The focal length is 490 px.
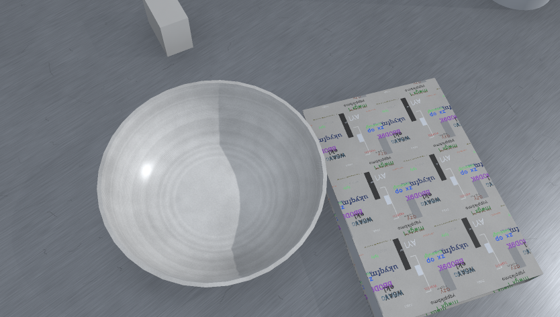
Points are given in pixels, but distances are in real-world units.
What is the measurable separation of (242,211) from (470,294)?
19.2 centimetres

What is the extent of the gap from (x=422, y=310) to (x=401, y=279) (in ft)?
0.086

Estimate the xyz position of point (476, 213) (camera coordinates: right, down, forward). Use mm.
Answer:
(161, 45, 402)

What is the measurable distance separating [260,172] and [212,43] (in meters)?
0.157

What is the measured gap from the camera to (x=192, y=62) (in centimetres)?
49.5

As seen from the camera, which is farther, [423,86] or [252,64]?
[252,64]

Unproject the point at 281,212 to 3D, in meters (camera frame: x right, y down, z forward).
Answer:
(0.001, 0.046, 0.414)

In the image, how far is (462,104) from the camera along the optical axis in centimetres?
48.5

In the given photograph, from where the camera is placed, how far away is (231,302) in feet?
1.274

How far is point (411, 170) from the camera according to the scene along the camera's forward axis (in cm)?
41.7

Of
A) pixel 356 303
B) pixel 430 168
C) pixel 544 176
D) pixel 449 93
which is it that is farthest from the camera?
pixel 449 93

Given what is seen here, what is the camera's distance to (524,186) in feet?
1.463

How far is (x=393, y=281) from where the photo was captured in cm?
37.3

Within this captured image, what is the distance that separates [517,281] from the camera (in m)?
0.377

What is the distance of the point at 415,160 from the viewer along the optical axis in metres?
0.422

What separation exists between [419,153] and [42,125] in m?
0.343

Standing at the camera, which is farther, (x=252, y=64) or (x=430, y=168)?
(x=252, y=64)
